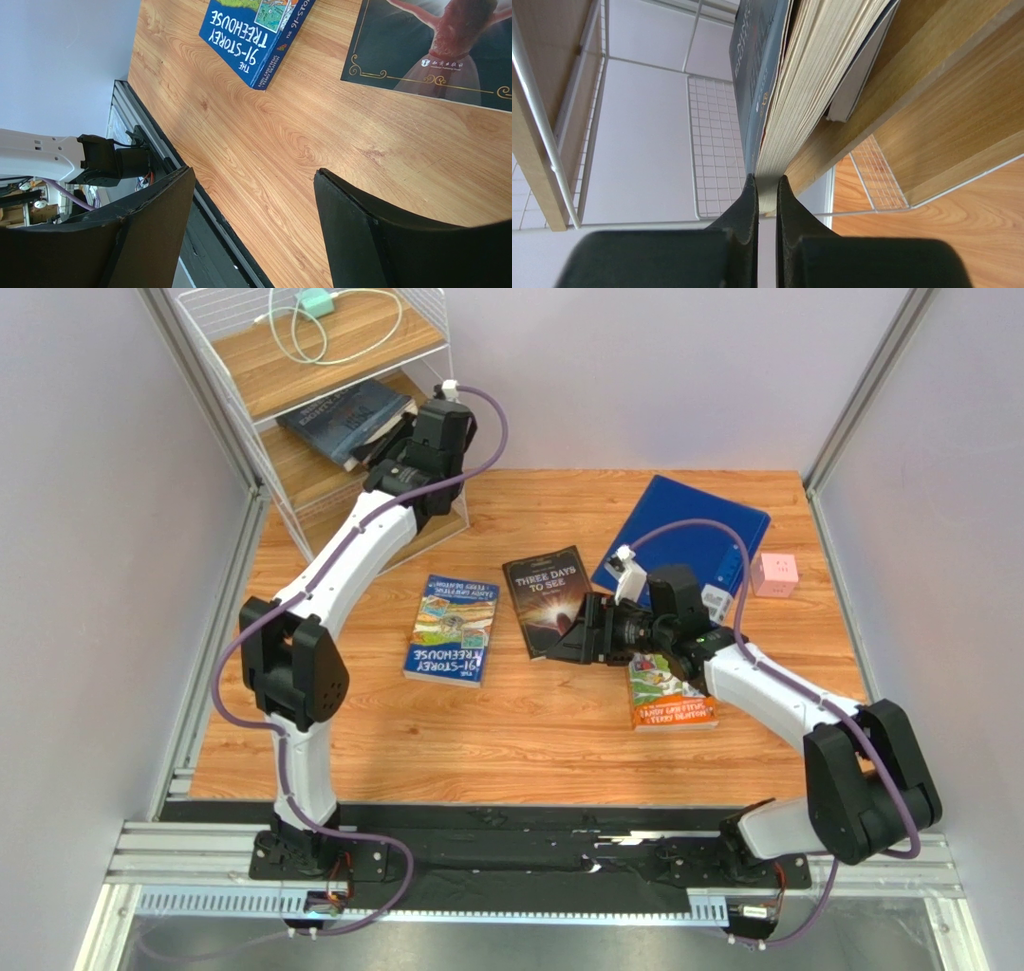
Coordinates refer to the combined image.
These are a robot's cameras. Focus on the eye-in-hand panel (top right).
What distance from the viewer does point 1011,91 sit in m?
0.280

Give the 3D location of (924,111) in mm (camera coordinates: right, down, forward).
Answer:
(217, -50, 367)

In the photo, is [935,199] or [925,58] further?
[935,199]

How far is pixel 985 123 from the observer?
30.0 cm

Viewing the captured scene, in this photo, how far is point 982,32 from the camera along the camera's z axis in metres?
0.104

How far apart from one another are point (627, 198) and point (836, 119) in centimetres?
39.7

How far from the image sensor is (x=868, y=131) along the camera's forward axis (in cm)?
15.6

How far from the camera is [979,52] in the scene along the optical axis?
12.19 inches

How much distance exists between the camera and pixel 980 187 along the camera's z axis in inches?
12.26

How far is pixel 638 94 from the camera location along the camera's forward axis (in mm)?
450

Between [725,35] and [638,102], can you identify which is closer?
[638,102]

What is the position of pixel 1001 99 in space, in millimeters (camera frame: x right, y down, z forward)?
(258, -52, 288)

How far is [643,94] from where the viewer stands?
45.3cm

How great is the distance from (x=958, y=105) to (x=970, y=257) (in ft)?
0.621

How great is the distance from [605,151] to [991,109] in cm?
54.3

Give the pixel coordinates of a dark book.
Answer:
(755, 72)

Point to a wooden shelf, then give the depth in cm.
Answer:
[944,114], 34.2 cm

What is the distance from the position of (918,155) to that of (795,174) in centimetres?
24.2

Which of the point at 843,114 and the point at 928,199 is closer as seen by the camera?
the point at 843,114
